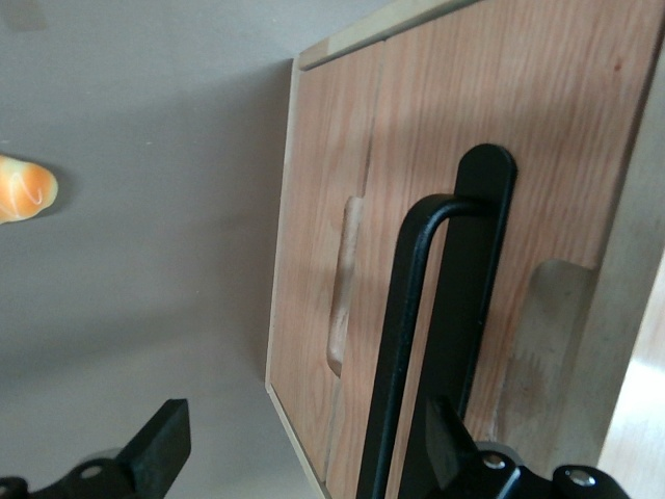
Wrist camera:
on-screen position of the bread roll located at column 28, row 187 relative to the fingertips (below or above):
above
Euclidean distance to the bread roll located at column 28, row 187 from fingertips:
26.5 centimeters
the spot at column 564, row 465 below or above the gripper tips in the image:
below
